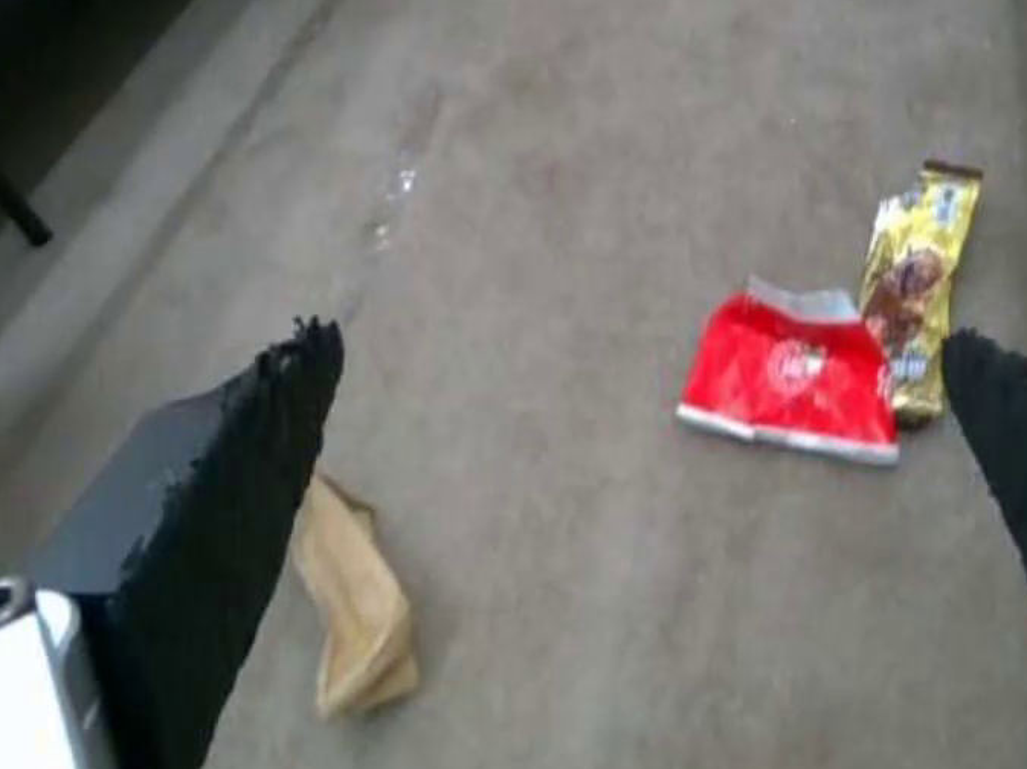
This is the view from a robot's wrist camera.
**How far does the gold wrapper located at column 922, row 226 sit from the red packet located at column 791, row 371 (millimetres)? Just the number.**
167

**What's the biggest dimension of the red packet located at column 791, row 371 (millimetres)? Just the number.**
147

